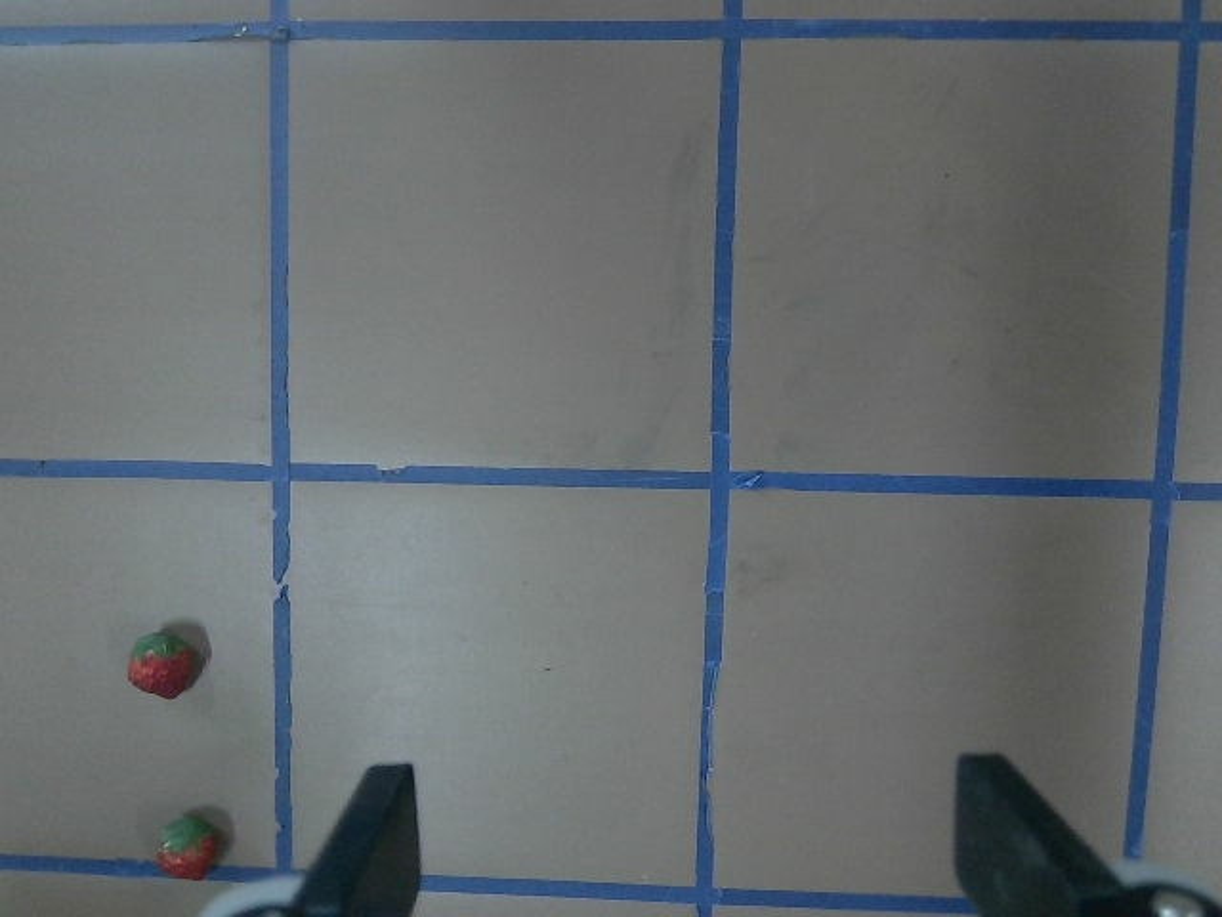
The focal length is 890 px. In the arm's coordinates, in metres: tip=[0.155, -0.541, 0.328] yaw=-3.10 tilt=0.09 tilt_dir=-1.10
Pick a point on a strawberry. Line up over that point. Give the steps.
Strawberry: at (163, 667)
Spot straight below the gripper: (666, 553)
Gap right in the image ≈ -0.272 m
Gap up in the image ≈ -0.055 m
Image right, in the arm's axes = (cos(yaw), sin(yaw)) = (cos(-3.10), sin(-3.10)) = (-0.999, -0.042)
Image up, in the arm's axes = (-sin(yaw), cos(yaw)) = (0.042, -0.999)
Move = gap right × image right + gap up × image up = -0.272 × (-0.999, -0.042) + (-0.055) × (0.042, -0.999) = (0.269, 0.066) m
New position = tip + move = (0.155, -0.541) + (0.269, 0.066) = (0.424, -0.475) m
Length of the move = √(0.269² + 0.066²) = 0.277 m
Lined up before the move (within 0.02 m)? 0.277 ≥ 0.02, so no
